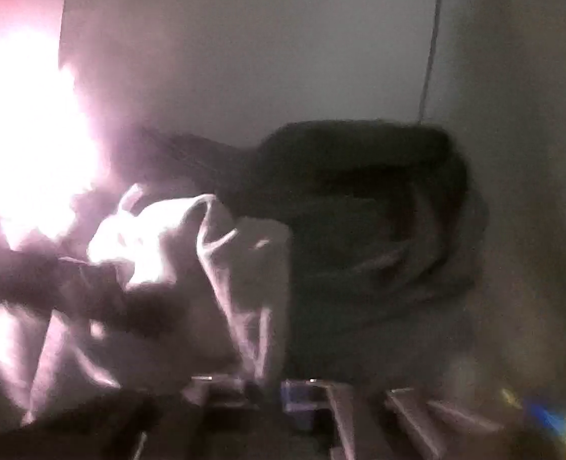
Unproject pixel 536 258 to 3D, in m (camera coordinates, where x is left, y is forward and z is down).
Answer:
(-0.262, 0.323, 0.022)

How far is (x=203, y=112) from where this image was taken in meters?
0.395

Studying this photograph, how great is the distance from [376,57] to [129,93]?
29.3 cm

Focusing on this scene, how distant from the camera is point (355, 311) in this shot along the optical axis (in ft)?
0.851

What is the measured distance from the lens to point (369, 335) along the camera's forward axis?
25.9 centimetres

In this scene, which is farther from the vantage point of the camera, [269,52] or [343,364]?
[269,52]

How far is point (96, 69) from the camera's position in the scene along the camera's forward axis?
335 mm

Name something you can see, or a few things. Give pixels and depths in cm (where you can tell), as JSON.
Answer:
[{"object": "dark garment", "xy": [366, 202], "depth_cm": 29.3}, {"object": "strong glare", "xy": [22, 141]}, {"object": "light garment", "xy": [214, 262], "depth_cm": 16.3}]

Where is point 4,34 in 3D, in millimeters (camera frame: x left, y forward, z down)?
(284, 270, -215)

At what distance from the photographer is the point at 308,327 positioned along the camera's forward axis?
0.785 feet

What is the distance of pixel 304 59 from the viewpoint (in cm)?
40.1

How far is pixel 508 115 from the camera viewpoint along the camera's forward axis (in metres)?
0.342

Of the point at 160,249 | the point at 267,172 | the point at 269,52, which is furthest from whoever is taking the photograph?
the point at 269,52

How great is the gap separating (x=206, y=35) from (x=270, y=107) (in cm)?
11.1

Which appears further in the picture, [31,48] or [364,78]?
[364,78]

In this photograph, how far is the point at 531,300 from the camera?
1.065ft

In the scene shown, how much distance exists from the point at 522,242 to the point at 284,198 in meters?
0.259

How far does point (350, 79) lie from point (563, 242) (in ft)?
0.995
